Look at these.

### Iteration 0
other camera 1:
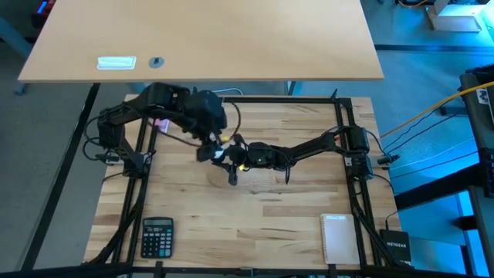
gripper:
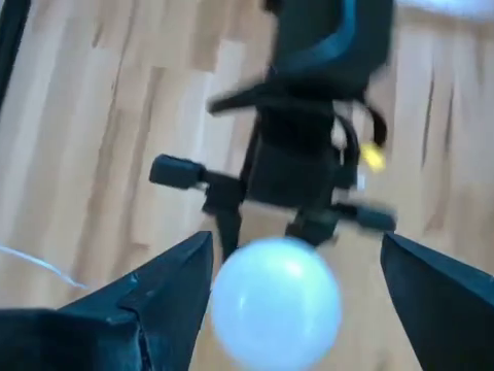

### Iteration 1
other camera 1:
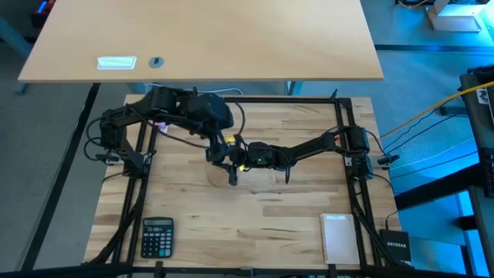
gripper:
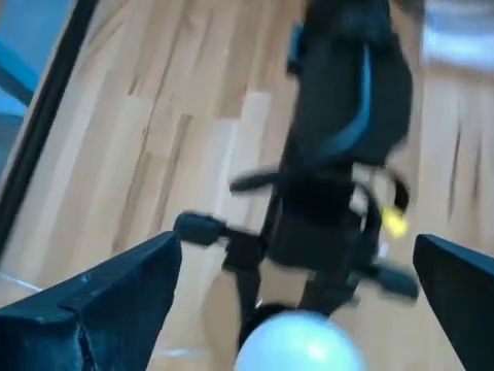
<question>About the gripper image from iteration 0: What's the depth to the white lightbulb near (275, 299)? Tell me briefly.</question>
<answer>14.2 cm, roughly.</answer>
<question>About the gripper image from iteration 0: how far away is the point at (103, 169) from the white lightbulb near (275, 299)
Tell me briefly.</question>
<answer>Straight line: 37.3 cm.</answer>
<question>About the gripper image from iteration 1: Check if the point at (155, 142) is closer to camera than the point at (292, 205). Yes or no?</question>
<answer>no</answer>
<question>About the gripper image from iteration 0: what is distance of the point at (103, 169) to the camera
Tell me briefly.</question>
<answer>Estimated at 44.8 cm.</answer>
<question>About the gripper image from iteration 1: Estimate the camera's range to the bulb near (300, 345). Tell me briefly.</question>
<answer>Maybe 14.0 cm.</answer>
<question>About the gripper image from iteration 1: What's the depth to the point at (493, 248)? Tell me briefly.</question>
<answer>Roughly 44.0 cm.</answer>
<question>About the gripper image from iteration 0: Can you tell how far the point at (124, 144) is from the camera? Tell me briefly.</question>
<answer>45.6 cm or so.</answer>
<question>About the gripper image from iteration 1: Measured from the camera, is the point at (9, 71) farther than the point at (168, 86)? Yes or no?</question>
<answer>yes</answer>
